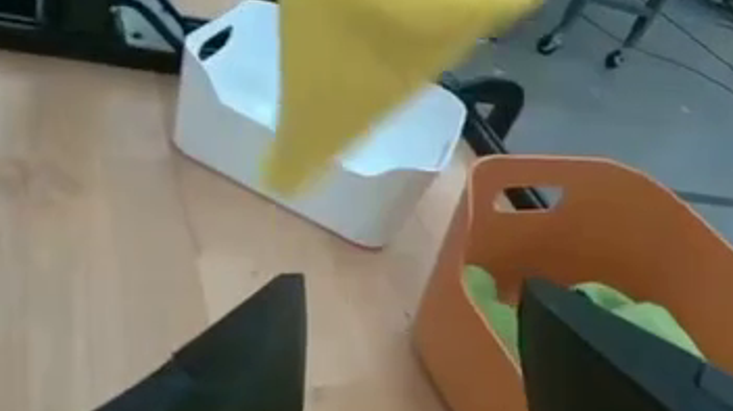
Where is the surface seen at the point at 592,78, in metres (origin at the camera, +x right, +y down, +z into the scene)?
(1.191, -0.677, 3.591)

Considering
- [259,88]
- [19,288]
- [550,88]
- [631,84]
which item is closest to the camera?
[19,288]

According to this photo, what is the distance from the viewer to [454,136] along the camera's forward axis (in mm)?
487

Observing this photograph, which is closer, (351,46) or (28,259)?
(351,46)

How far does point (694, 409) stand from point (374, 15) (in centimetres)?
9.3

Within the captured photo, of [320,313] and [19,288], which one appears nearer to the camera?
[19,288]

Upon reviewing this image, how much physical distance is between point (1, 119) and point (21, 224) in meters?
0.095

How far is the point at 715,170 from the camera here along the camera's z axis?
3230 mm

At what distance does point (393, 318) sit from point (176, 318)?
13.8 centimetres

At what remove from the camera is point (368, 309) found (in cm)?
43.0

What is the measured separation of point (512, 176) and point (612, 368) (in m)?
0.341

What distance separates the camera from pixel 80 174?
419 mm

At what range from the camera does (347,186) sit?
1.456ft

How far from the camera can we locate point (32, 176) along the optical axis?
40.1 centimetres

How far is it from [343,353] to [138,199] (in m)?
0.161

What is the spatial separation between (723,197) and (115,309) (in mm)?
3185

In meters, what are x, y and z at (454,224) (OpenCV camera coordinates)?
(0.048, 0.010, 0.380)

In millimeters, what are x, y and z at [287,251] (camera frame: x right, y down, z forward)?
(-52, 30, 442)

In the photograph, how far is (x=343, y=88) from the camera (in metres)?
0.142

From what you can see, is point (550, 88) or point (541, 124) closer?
point (541, 124)

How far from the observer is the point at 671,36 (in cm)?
448.6

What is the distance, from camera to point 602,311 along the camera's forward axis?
0.093 m

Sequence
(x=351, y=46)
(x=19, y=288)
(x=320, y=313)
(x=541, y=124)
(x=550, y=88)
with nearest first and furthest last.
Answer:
(x=351, y=46)
(x=19, y=288)
(x=320, y=313)
(x=541, y=124)
(x=550, y=88)
